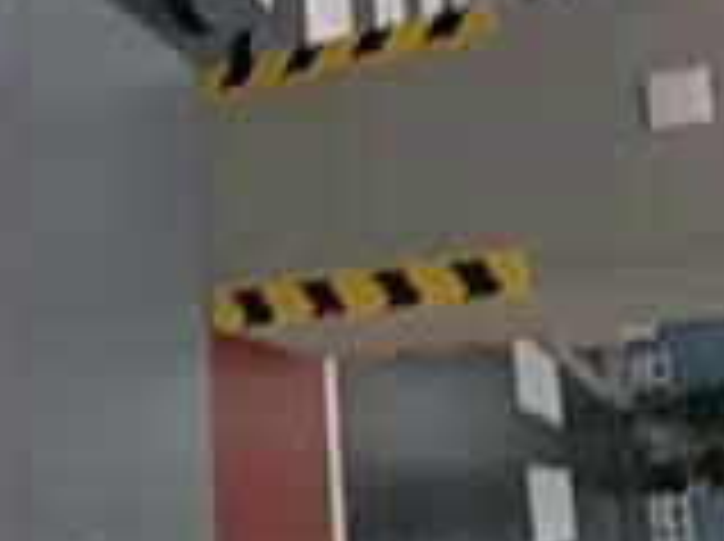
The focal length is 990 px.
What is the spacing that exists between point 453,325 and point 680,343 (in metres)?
11.257

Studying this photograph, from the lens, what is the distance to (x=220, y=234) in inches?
101.05

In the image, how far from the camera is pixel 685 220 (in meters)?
2.206

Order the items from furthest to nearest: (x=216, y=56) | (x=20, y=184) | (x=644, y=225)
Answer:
(x=216, y=56), (x=644, y=225), (x=20, y=184)

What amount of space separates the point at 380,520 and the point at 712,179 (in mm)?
2061

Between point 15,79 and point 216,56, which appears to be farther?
point 216,56

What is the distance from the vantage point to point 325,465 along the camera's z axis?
3.326 m

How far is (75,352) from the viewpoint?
1.942m

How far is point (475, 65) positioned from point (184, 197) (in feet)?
2.583

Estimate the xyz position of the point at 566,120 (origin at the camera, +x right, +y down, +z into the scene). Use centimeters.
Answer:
(45.0, -34.2, 233.6)

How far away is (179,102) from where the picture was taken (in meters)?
2.562

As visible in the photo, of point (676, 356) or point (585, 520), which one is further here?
point (676, 356)

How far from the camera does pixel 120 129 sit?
224.6 cm

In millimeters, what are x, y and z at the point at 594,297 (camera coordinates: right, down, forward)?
(539, 65, 2473)

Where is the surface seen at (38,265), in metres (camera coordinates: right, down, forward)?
(-0.632, -0.009, 1.857)

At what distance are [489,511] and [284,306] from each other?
133.83 inches

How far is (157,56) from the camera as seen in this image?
246.7 centimetres

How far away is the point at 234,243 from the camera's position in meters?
2.546

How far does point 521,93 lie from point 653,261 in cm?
49.7

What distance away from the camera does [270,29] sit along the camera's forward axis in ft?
10.786

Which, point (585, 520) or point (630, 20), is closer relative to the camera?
point (630, 20)

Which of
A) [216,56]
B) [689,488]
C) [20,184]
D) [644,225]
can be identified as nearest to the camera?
[20,184]

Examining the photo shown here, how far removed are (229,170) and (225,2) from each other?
679mm
